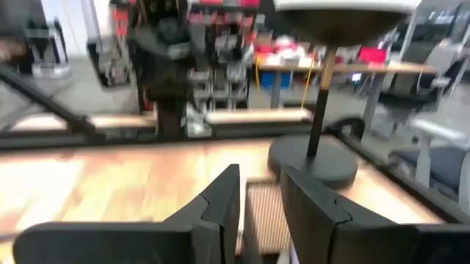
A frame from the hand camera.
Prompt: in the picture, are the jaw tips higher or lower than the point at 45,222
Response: In the picture, the jaw tips appear higher than the point at 45,222.

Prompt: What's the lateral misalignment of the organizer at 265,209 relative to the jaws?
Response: 1.7 cm to the right or so.

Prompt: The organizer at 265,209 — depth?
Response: 22.2 cm.

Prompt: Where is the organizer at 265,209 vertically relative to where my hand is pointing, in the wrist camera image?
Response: 9.0 cm down relative to the gripper axis.

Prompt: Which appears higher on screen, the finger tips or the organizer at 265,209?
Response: The finger tips are higher in the image.

